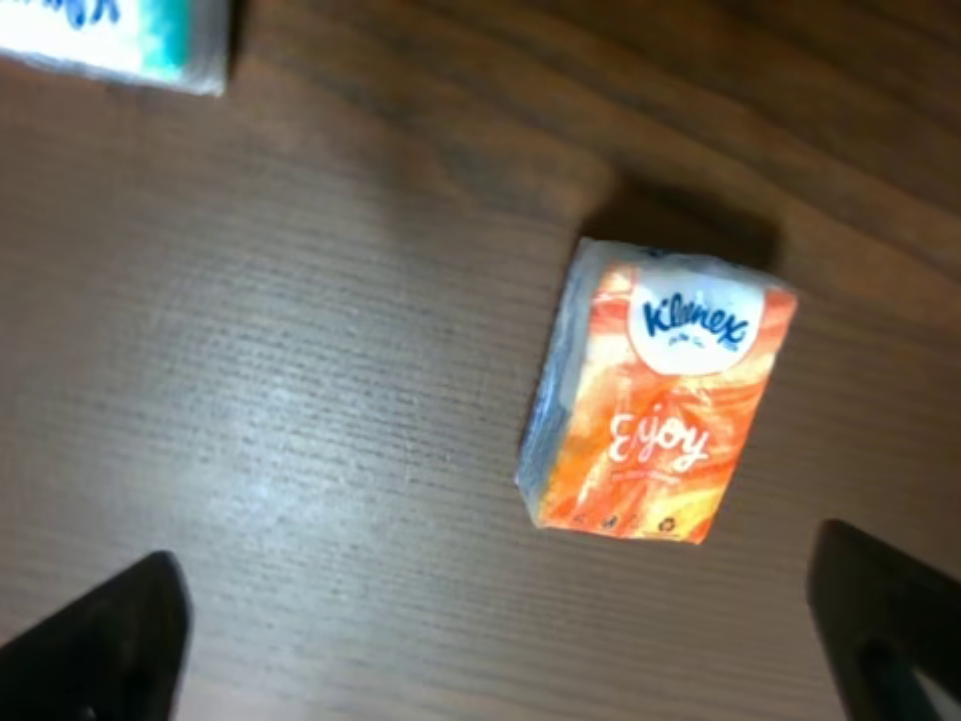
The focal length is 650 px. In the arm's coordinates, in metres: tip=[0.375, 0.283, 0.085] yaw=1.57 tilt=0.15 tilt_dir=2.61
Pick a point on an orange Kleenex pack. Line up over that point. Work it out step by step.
Orange Kleenex pack: at (671, 327)
Spot straight below the gripper: (457, 383)
Offset right in the picture ≈ 0.049 m
Offset up in the picture ≈ 0.023 m
Picture right, in the arm's axes = (cos(yaw), sin(yaw)) = (cos(1.57), sin(1.57)) = (0.001, 1.000)
Picture up, in the arm's axes = (-sin(yaw), cos(yaw)) = (-1.000, 0.001)
Move = offset right × picture right + offset up × picture up = 0.049 × (0.001, 1.000) + 0.023 × (-1.000, 0.001) = (-0.023, 0.049) m
Goal = tip + move = (0.375, 0.283) + (-0.023, 0.049) = (0.352, 0.332) m
Length of the move = √((-0.023)² + 0.049²) = 0.054 m
Lined up before moving (within 0.02 m)? 0.054 ≥ 0.02, so no
